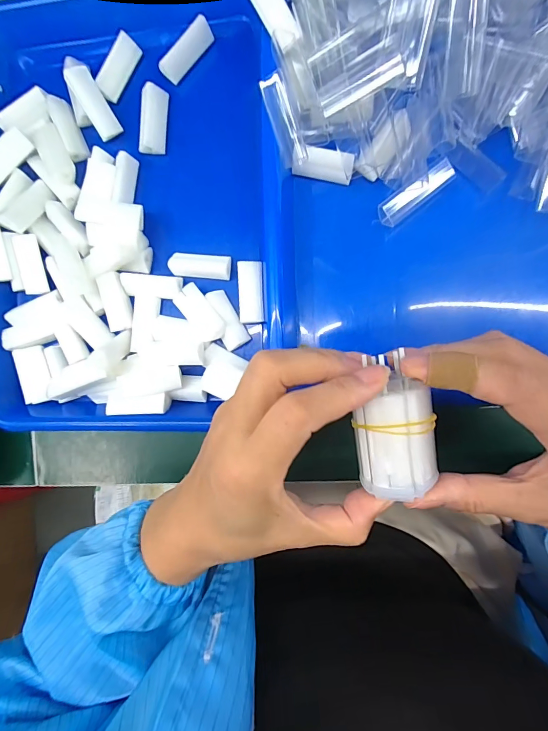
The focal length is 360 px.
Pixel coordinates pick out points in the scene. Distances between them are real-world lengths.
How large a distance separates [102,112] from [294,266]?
190 mm

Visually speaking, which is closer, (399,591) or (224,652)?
(224,652)

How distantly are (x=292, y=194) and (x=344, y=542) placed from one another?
24.4 centimetres

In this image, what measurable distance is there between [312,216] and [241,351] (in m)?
0.12

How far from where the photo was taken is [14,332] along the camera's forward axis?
0.973ft

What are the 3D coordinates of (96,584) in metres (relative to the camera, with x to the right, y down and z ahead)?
(-0.099, 0.122, 0.201)

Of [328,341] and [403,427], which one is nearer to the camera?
[403,427]

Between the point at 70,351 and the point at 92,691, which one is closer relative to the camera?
the point at 92,691

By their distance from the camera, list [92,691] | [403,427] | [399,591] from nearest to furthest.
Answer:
[403,427], [92,691], [399,591]

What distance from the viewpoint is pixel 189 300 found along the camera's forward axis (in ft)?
0.90

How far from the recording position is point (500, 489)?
0.18m

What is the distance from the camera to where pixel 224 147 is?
0.955 ft

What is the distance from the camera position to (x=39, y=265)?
0.29 m

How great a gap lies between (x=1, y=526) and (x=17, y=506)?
0.213ft

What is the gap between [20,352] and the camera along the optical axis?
299mm

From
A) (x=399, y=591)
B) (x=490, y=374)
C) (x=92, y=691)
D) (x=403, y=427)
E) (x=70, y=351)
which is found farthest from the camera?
(x=70, y=351)

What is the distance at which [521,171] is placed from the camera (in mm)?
254

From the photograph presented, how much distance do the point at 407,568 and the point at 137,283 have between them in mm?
309

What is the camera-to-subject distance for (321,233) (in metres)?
0.28

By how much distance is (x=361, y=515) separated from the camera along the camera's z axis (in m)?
0.18

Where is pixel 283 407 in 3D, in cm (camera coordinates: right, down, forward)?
(0.4, 1.7, 14.8)

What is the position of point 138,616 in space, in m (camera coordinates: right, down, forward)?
(-0.075, 0.139, 0.200)

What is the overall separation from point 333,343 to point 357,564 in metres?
0.17
